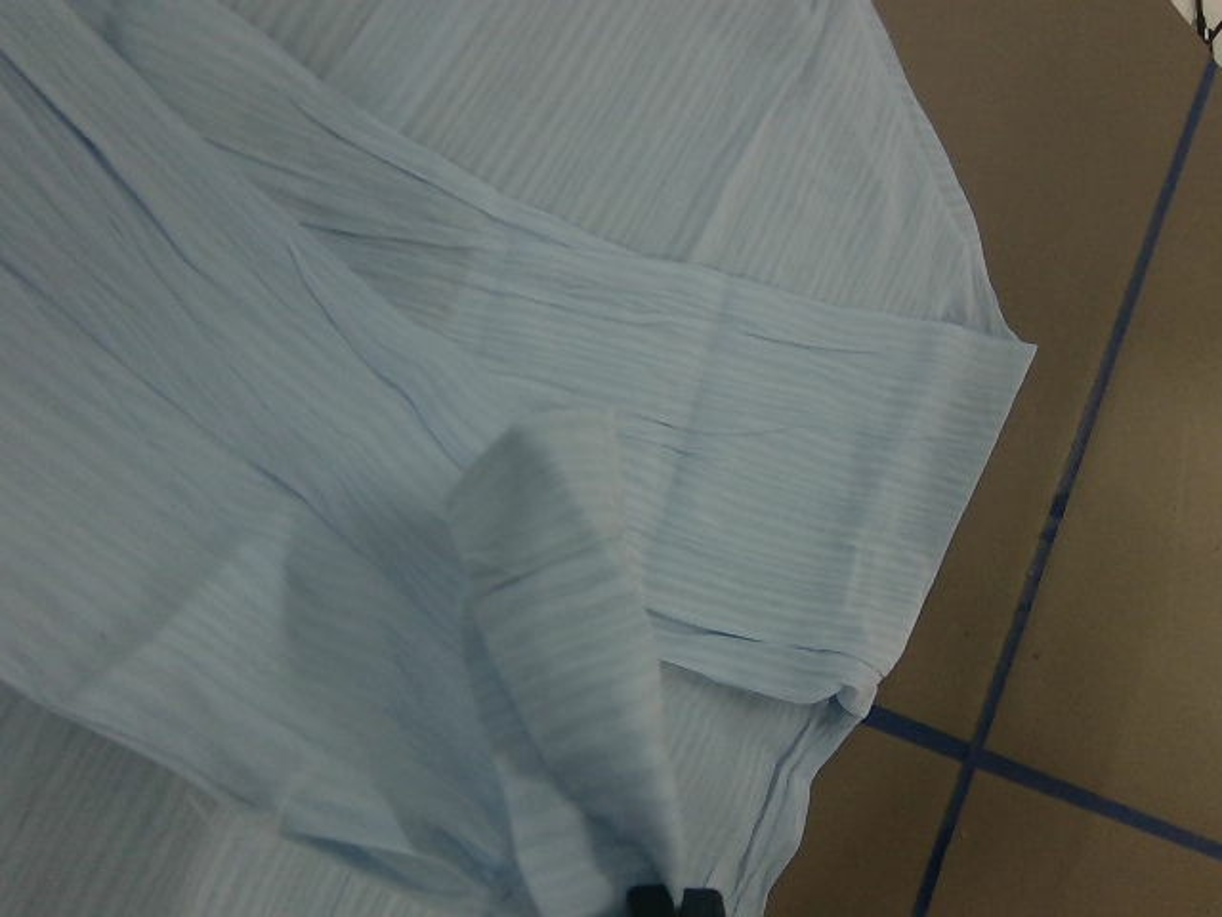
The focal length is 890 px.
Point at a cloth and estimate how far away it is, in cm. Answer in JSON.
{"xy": [388, 463], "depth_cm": 26.0}
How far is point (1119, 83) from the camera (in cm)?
44.7
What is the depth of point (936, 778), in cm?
41.3
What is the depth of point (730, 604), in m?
0.34
